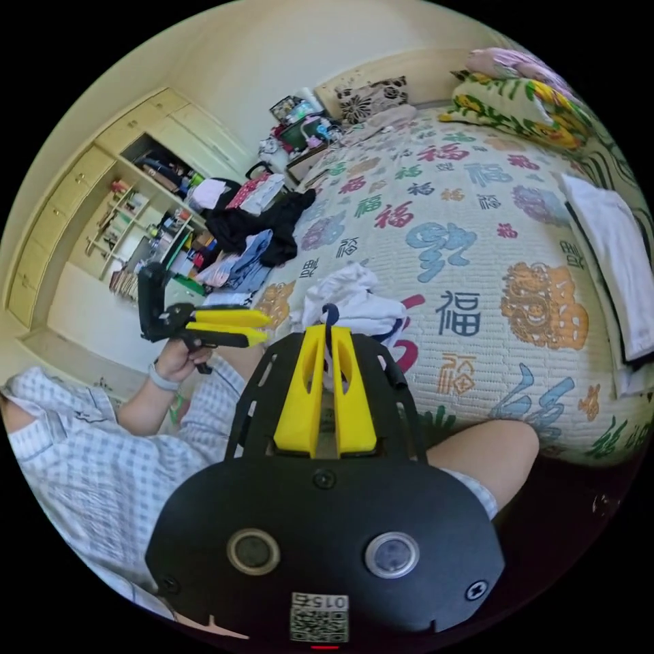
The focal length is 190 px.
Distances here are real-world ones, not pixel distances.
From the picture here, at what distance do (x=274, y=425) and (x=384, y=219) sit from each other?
1.758 feet

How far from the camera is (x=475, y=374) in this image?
0.738 ft

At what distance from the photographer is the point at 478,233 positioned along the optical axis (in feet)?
0.955

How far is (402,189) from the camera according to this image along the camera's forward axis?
1.511ft

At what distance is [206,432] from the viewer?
12.05 inches

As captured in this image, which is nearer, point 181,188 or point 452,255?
point 452,255

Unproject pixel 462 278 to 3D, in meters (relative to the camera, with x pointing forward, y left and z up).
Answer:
(0.285, -0.240, 0.092)

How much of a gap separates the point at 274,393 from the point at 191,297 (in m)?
2.428

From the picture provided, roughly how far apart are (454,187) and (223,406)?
0.782 meters

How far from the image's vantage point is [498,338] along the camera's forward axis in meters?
0.221

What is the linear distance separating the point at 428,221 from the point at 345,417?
18.66 inches

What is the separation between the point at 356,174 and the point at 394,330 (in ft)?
2.479

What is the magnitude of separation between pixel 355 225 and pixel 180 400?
183.5 centimetres

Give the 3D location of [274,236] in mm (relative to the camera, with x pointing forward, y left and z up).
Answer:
(663, 204, 360)

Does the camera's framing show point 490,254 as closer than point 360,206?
Yes

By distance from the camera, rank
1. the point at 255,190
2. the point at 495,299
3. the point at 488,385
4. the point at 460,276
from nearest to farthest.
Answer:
1. the point at 488,385
2. the point at 495,299
3. the point at 460,276
4. the point at 255,190

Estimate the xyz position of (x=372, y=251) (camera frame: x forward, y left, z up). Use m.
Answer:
(0.427, -0.107, 0.188)

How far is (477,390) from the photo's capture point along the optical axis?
0.218 meters

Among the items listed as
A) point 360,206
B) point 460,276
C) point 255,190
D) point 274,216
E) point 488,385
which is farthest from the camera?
point 255,190

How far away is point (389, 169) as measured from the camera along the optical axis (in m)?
0.551

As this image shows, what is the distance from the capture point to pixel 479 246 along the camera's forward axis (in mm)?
282

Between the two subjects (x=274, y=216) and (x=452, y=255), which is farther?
(x=274, y=216)

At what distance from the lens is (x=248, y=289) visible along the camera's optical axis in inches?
25.67
